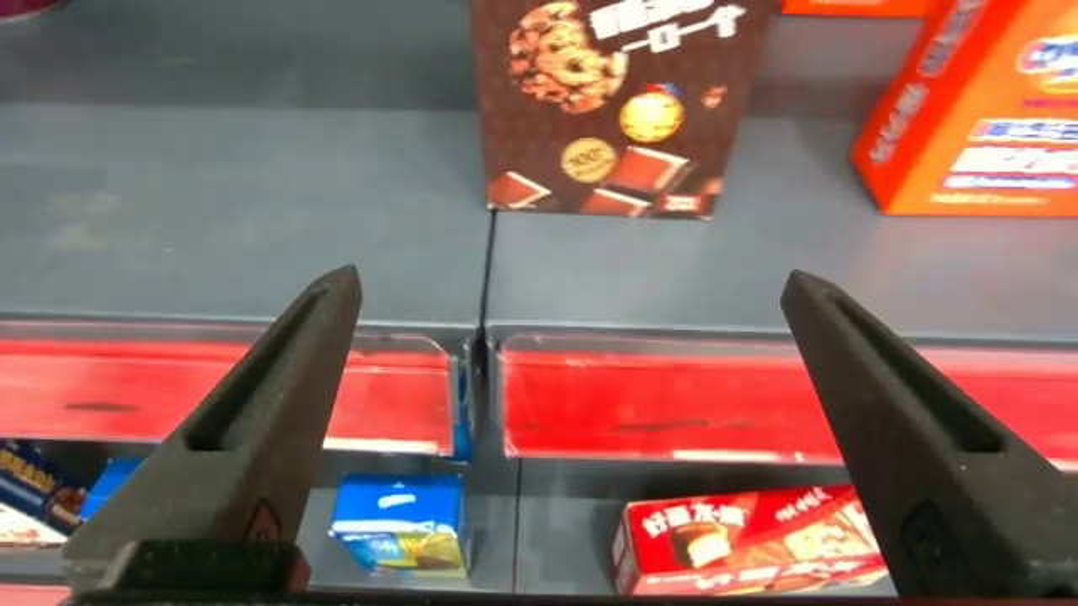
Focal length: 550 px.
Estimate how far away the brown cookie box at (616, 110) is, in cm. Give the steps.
Actual span ≈ 9.3 cm
Edge pixels: (480, 110), (743, 110)
Span in the image = 743 − 480 = 263 px
Depth = focal length × actual span / span in the image = 550 × 9.3 / 263 = 19.4 cm
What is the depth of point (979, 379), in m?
0.19
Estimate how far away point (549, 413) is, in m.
0.20
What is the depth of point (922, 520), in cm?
7.9
